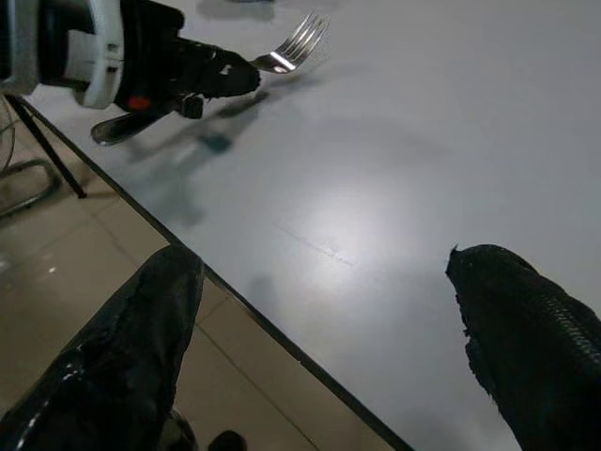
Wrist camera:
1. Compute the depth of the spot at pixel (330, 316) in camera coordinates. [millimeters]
~176 mm
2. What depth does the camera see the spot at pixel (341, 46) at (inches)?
~11.9 in
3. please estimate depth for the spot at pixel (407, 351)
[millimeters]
~160 mm
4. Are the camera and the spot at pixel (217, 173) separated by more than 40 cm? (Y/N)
N
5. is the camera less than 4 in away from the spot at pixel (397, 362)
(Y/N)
N
